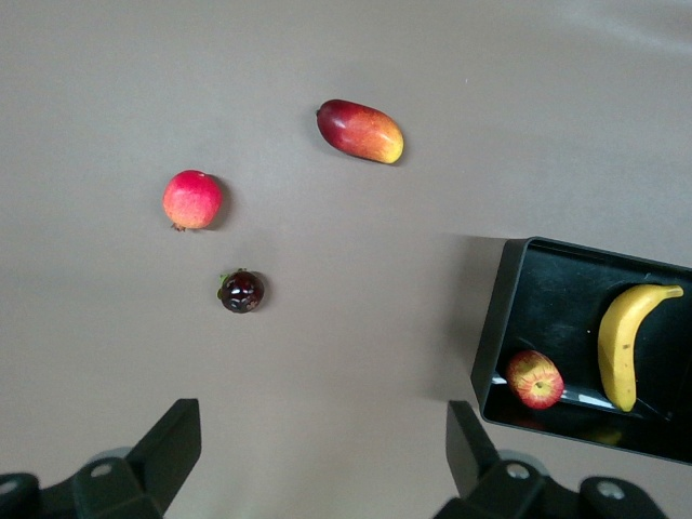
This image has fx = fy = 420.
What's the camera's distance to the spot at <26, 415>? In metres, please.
0.67 metres
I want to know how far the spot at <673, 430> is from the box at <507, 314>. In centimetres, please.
33 centimetres
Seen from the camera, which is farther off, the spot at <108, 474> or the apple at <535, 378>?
The apple at <535, 378>
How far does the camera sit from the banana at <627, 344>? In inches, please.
22 inches
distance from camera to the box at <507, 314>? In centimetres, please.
52 centimetres
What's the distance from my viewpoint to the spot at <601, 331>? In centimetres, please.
59 centimetres
